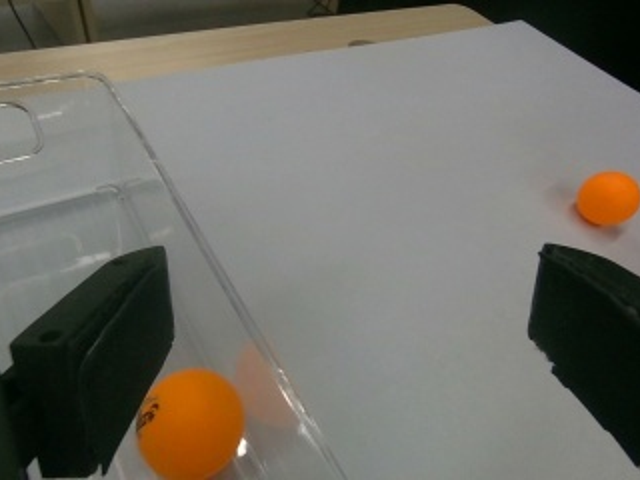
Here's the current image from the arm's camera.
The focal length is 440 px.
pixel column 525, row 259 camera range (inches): 12
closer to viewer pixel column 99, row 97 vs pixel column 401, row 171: pixel column 99, row 97
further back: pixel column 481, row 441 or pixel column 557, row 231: pixel column 557, row 231
